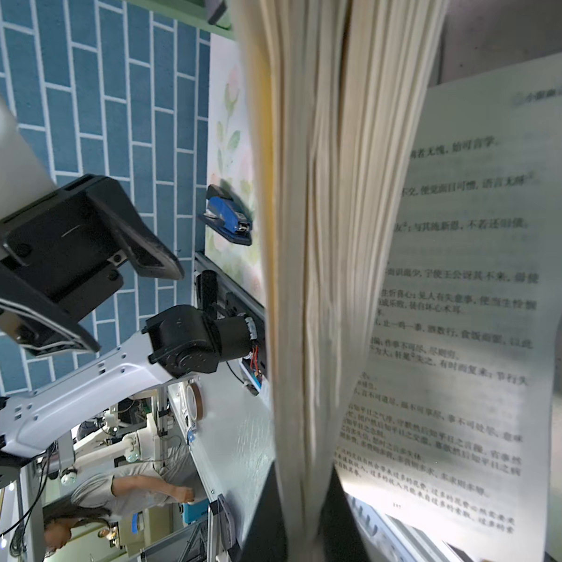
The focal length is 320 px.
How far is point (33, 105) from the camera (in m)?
0.51
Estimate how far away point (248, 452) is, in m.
0.58
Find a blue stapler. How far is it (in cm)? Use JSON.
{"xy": [228, 219], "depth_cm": 49.8}
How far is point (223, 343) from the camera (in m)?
0.45
